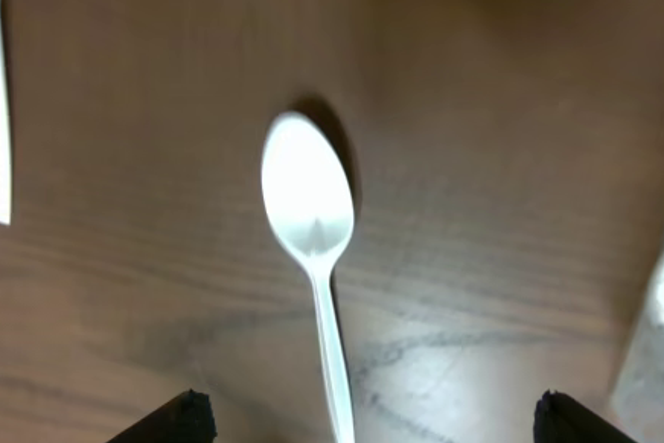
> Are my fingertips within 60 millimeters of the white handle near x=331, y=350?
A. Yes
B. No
B
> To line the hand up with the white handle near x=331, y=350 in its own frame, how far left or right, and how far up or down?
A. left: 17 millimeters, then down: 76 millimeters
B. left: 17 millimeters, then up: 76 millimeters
A
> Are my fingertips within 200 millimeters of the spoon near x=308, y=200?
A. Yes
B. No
A
